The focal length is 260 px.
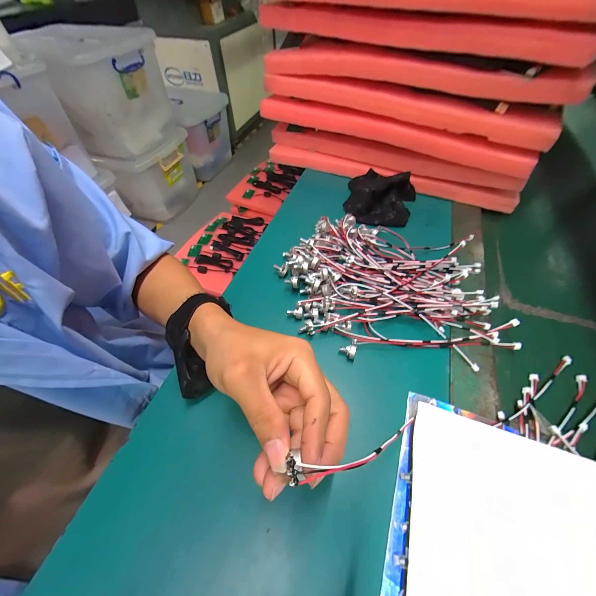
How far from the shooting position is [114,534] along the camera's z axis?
9.65 inches

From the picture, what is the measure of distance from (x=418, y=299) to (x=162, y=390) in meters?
0.347

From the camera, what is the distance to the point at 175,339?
0.233 meters

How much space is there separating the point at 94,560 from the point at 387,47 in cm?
70.2

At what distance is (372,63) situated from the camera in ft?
1.350

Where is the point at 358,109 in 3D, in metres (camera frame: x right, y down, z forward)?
(0.106, -0.331, 0.449)

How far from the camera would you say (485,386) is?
282 millimetres

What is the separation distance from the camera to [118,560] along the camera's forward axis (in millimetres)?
233

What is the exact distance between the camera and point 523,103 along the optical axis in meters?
0.353

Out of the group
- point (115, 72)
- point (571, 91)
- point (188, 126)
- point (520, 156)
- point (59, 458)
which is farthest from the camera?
point (188, 126)

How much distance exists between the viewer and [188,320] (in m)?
0.233

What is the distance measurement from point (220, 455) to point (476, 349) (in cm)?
33.8

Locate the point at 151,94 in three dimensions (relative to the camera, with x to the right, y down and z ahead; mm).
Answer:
(-691, -963, 1205)

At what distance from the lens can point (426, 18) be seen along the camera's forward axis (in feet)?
1.145

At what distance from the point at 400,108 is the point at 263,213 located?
812mm

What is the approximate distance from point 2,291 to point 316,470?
0.781ft

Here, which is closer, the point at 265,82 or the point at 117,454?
the point at 117,454

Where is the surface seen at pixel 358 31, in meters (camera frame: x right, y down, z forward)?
(0.091, -0.399, 0.383)

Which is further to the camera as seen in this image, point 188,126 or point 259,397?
point 188,126

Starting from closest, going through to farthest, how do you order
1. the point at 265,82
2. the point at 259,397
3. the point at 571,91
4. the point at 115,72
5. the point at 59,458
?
the point at 259,397
the point at 59,458
the point at 571,91
the point at 265,82
the point at 115,72

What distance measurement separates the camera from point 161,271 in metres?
0.297

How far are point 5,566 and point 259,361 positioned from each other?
0.282 metres

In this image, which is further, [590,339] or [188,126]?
[188,126]
